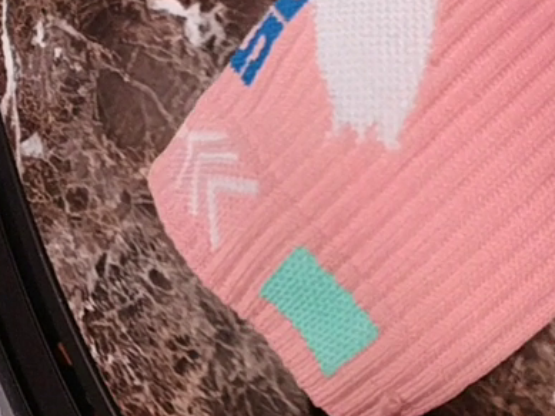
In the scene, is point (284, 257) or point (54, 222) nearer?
point (284, 257)

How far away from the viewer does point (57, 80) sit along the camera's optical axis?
0.484ft

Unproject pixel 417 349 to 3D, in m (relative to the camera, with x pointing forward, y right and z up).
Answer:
(0.089, 0.027, -0.027)

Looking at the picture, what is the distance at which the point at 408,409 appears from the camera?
91mm

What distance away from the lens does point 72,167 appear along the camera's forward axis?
0.464ft

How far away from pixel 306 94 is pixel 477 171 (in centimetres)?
3.7

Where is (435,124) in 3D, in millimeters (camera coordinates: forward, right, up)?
(84, 28, 15)

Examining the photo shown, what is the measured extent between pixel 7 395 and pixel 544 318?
7.02 inches

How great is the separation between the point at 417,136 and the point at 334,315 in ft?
0.126

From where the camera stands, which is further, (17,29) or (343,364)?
(17,29)

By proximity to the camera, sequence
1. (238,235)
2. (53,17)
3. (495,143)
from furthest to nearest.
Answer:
(53,17)
(238,235)
(495,143)

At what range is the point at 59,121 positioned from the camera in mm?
146

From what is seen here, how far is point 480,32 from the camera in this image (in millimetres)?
80

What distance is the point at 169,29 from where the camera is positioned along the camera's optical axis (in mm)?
125

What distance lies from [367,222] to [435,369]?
0.032 metres

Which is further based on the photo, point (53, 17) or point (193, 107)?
point (53, 17)

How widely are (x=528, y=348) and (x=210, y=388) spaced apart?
75 mm

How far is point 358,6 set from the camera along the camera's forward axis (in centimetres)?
8.9

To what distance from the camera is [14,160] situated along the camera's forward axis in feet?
0.517

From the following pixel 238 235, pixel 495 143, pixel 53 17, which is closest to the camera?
pixel 495 143

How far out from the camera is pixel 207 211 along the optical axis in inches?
4.47

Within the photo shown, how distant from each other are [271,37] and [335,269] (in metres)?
0.050

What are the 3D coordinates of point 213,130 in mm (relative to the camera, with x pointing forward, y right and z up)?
(111, -15, 18)
